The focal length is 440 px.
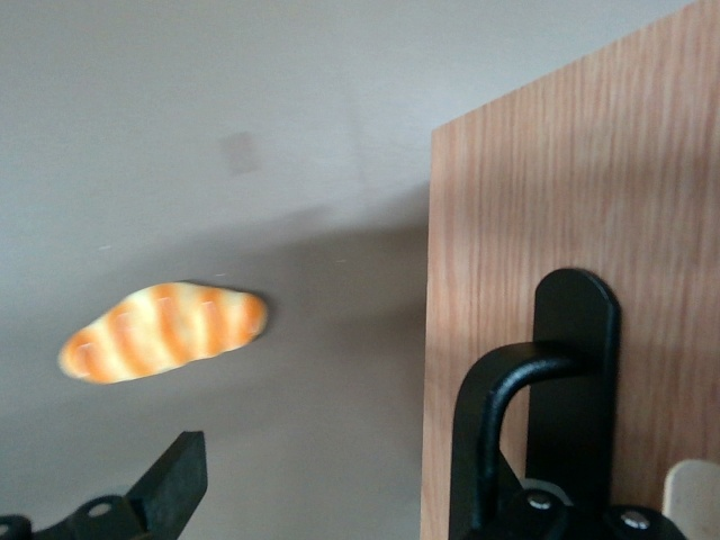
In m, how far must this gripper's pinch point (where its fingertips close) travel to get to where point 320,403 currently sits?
0.213

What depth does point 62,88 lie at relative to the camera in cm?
29.5

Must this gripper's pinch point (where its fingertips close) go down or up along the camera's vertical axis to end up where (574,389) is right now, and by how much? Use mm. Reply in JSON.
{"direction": "up", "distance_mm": 19}

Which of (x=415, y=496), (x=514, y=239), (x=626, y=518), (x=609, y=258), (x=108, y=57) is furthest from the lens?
(x=415, y=496)

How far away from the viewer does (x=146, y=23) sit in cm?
30.4

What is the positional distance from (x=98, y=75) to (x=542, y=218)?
31.2cm

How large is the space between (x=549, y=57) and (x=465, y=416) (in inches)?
15.38

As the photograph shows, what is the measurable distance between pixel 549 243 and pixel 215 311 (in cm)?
23.6

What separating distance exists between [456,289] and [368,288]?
0.608 ft

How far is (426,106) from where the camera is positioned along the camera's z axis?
36.6 cm

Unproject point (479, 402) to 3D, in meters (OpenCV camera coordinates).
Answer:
(0.031, 0.034, 0.117)

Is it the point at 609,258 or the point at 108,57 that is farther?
the point at 108,57

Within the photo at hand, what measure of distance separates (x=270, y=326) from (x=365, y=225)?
0.369 ft

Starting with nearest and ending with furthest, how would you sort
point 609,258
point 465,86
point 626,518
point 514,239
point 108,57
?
point 626,518
point 609,258
point 514,239
point 108,57
point 465,86

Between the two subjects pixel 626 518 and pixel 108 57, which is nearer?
pixel 626 518

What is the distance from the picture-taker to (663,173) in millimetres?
108

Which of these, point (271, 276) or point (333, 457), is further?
point (333, 457)

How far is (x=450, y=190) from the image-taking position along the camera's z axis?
0.192 meters

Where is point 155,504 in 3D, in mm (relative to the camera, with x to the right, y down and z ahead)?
(-53, 59, 111)

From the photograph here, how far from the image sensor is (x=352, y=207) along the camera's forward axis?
0.357 m

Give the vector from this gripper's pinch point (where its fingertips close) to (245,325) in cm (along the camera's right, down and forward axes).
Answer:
(-7.3, -1.7, 15.2)

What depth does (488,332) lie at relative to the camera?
167mm

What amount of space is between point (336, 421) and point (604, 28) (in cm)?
44.0

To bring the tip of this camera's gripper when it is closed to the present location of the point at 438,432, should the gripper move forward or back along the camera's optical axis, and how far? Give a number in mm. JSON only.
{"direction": "forward", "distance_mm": 34}

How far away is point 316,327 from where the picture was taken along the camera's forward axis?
14.16 inches

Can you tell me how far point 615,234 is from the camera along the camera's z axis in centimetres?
11.9

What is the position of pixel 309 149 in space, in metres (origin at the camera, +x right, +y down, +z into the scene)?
(-0.042, -0.100, 0.343)
